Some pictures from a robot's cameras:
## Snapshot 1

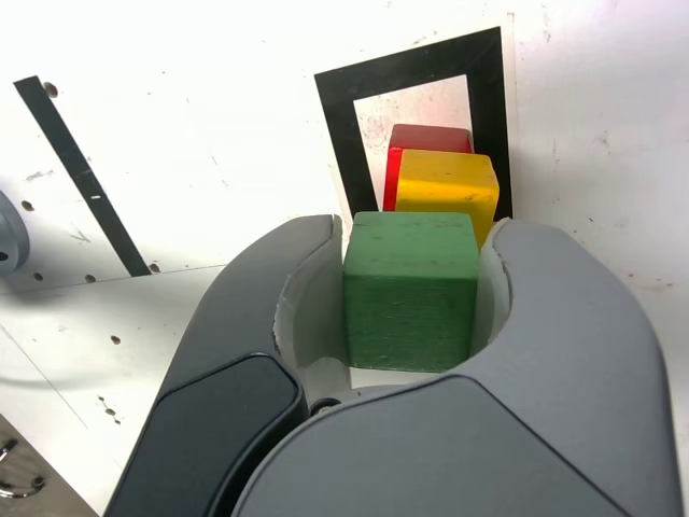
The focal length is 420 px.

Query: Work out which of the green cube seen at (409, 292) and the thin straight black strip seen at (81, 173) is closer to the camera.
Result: The green cube
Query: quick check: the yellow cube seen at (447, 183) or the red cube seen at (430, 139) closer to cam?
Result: The yellow cube
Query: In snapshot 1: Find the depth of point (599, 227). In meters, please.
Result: ~0.248 m
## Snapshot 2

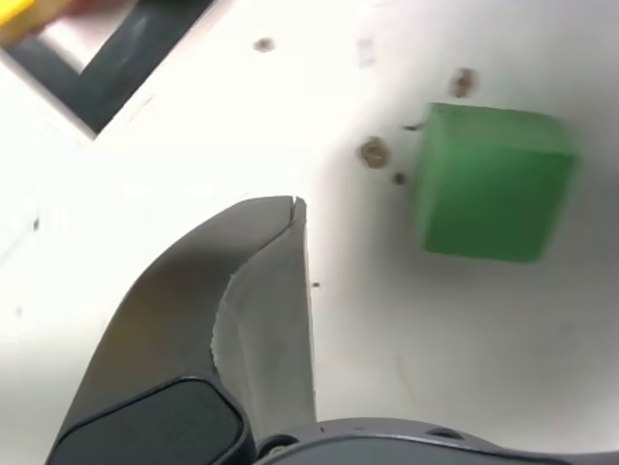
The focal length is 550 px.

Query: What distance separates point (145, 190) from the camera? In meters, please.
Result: ~0.222 m
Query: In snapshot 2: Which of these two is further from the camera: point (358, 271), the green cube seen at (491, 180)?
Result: Point (358, 271)
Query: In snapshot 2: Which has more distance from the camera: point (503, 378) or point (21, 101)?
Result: Point (503, 378)
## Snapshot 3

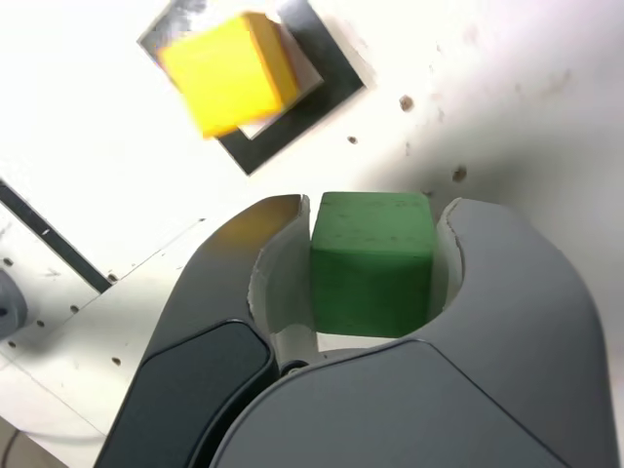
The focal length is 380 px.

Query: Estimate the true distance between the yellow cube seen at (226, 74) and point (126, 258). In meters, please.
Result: ~0.217 m
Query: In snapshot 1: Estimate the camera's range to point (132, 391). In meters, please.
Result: ~0.417 m
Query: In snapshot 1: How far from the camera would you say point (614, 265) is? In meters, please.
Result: ~0.260 m
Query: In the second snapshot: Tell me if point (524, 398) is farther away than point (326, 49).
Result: Yes
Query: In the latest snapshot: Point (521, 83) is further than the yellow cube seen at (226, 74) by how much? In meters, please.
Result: ~0.054 m
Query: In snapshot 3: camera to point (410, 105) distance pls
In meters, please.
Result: ~0.225 m
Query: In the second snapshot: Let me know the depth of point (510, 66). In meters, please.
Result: ~0.190 m
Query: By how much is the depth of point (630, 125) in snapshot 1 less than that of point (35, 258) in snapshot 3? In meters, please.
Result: 0.117 m
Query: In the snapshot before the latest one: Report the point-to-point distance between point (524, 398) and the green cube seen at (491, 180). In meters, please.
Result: ~0.144 m
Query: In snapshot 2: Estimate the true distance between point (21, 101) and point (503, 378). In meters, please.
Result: ~0.240 m
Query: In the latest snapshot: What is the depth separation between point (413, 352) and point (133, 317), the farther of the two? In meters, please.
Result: ~0.285 m
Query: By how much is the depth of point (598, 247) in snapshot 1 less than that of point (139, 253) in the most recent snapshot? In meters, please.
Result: 0.056 m
